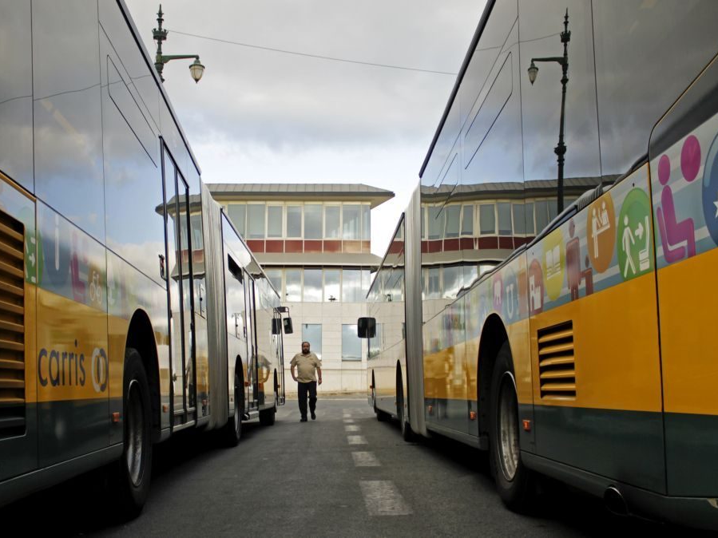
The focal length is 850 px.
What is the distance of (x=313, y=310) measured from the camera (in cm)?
4339

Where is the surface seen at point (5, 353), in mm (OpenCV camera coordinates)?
(-1469, 351, 3538)

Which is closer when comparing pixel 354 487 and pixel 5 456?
pixel 5 456

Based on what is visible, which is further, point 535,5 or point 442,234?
point 442,234

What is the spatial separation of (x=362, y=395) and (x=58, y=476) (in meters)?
37.9

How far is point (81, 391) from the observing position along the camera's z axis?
4527mm

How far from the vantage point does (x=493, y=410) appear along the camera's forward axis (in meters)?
6.25

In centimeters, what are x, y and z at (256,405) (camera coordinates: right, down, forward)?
(-176, 235, 1465)

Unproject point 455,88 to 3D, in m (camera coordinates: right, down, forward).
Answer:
(0.92, -1.72, 8.04)

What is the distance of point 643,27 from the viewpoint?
3356mm

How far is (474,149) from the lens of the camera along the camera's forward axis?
687cm

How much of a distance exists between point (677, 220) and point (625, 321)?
665mm

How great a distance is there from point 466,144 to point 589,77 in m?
3.29

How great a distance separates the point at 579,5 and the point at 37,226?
2.80m

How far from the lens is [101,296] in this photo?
5.09 m

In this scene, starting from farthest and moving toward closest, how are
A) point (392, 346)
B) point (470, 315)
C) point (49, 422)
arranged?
point (392, 346)
point (470, 315)
point (49, 422)

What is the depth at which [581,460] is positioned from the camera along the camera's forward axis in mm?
4147

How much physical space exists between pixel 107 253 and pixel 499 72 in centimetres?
296

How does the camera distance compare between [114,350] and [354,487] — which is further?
[354,487]

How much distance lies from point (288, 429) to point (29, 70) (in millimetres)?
12191

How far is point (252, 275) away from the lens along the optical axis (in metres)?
15.5

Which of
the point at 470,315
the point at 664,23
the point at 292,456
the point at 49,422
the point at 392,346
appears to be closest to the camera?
the point at 664,23

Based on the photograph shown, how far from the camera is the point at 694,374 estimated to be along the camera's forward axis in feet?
9.50
